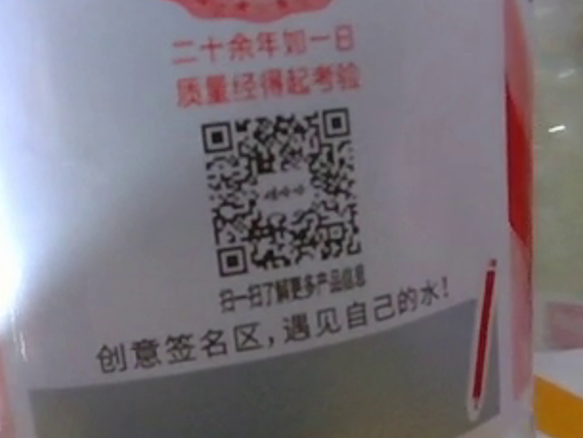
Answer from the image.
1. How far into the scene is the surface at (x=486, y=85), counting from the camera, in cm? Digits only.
6.8
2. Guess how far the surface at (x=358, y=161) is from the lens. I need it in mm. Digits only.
62
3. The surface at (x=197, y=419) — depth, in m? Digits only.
0.062
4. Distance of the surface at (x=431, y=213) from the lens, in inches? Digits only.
2.6
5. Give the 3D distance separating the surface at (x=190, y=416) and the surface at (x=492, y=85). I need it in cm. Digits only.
4.0
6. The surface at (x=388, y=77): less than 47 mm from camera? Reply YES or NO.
NO.
